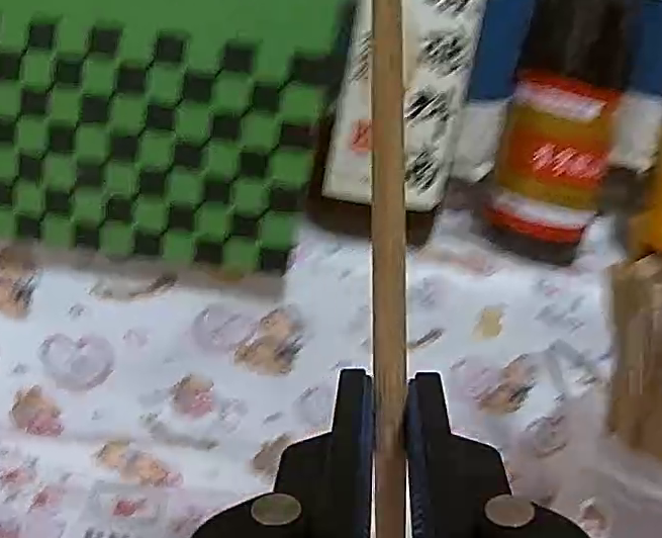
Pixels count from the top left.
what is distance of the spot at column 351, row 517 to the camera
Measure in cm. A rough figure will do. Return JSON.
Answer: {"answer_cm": 8}
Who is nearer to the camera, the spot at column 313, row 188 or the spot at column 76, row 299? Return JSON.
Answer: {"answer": "spot at column 76, row 299"}
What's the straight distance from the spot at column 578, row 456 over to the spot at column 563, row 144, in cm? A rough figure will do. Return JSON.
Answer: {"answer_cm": 16}
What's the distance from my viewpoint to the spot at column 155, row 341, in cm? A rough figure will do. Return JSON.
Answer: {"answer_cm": 29}
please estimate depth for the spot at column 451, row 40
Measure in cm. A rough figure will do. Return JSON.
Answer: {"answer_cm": 28}
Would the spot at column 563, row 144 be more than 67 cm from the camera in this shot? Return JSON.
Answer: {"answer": false}
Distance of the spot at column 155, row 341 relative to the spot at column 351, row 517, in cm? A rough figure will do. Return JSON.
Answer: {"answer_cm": 22}
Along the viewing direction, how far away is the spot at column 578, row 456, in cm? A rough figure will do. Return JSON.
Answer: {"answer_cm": 27}
